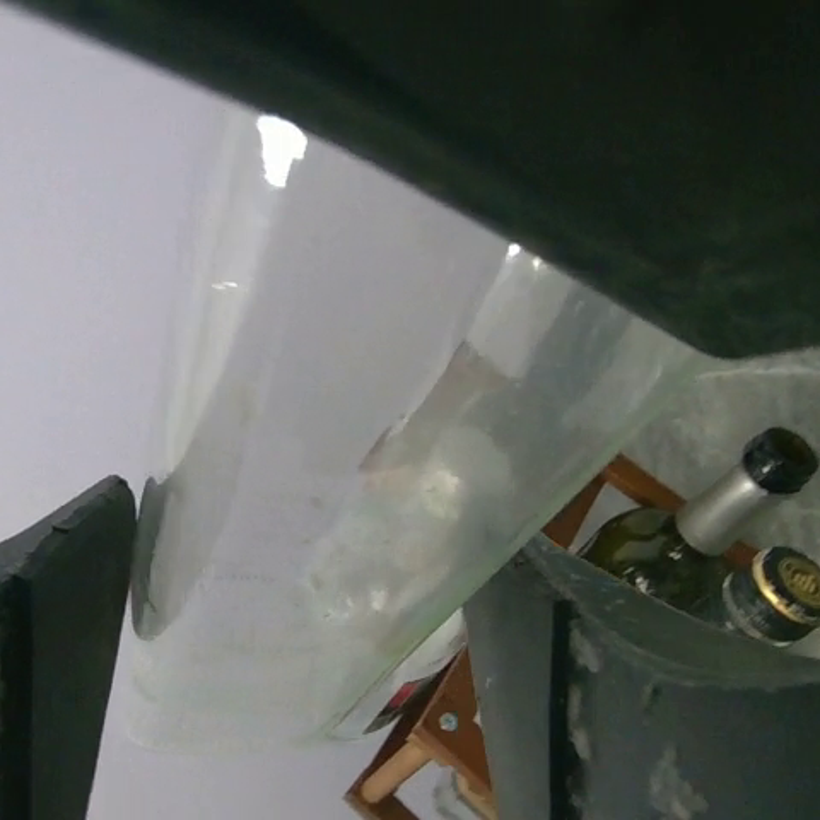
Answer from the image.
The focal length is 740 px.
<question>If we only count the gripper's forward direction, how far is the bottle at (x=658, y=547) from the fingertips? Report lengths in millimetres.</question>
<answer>111 millimetres</answer>
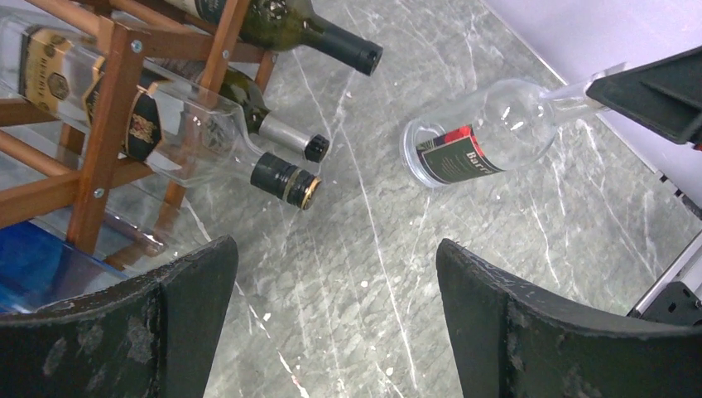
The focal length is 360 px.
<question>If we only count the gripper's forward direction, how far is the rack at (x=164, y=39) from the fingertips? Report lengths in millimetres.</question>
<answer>162 millimetres</answer>
